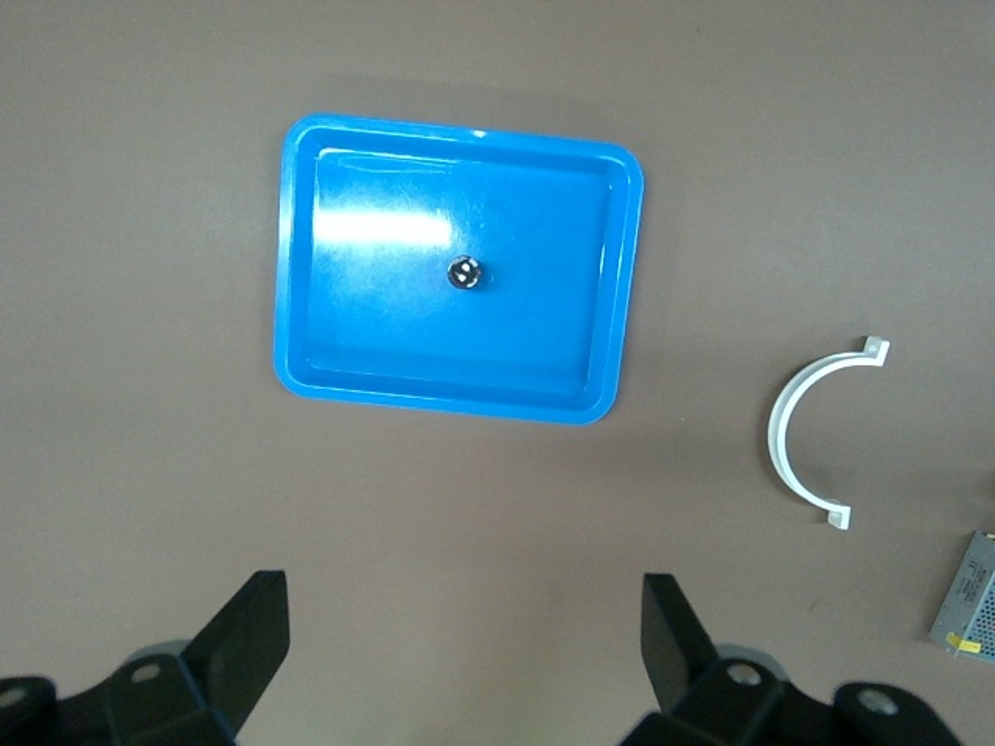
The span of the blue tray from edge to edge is 13.2 in.
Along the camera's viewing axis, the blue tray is 21.4 in out.
